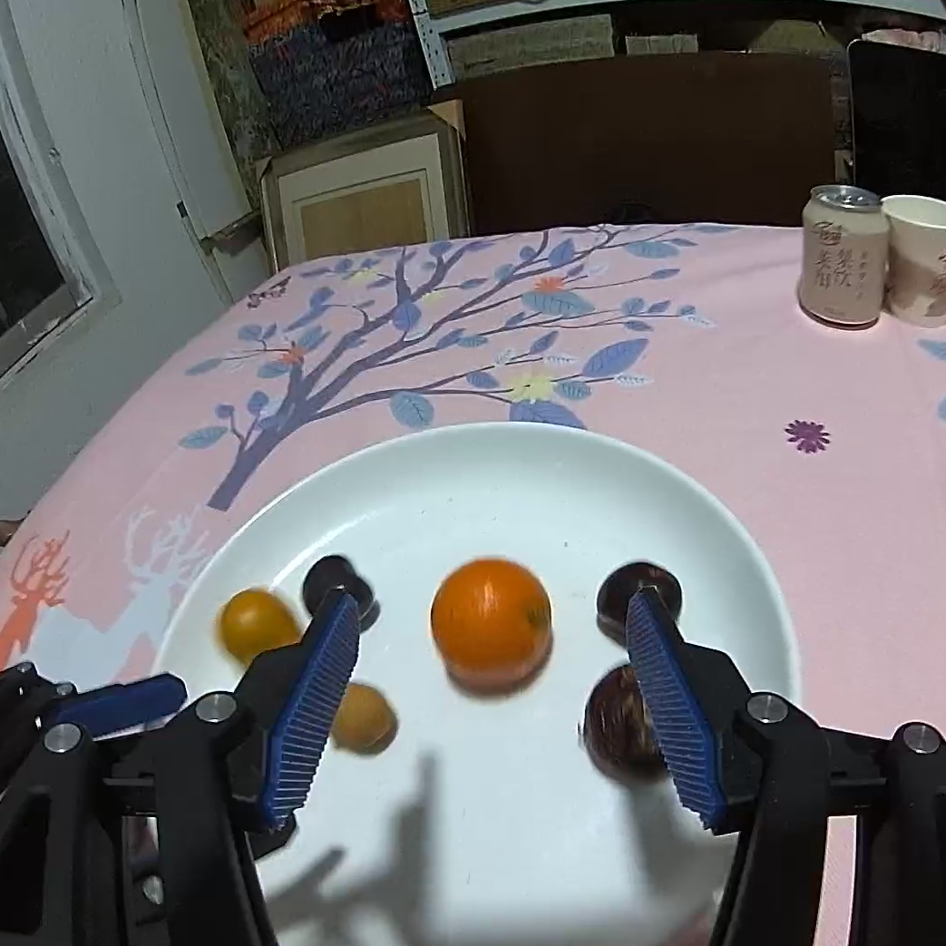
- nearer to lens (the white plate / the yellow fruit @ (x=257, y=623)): the white plate
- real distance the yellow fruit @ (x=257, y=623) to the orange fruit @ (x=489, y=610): 9.9 centimeters
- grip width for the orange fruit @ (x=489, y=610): 4.3 centimeters
